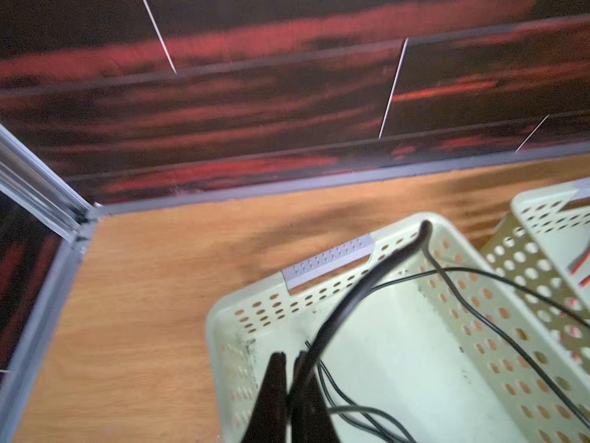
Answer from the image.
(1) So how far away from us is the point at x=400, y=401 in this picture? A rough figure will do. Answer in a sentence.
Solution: The camera is separated from the point at x=400, y=401 by 21 centimetres.
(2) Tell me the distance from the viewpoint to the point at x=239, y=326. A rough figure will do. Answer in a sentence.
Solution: The camera's distance to the point at x=239, y=326 comes out to 21 centimetres.
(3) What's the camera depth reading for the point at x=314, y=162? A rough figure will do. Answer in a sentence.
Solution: The point at x=314, y=162 appears at a camera distance of 36 centimetres.
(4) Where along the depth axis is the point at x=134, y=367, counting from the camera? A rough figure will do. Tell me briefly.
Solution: The point at x=134, y=367 sits 24 centimetres from the camera.
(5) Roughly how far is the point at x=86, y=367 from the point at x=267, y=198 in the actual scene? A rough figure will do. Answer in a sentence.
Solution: From the point at x=86, y=367 to the point at x=267, y=198 it is 26 centimetres.
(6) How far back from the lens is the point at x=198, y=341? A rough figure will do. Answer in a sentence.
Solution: The point at x=198, y=341 lies at roughly 25 centimetres from the camera.
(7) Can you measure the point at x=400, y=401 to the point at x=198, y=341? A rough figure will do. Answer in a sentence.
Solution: The estimated distance from the point at x=198, y=341 to the point at x=400, y=401 is 20 centimetres.
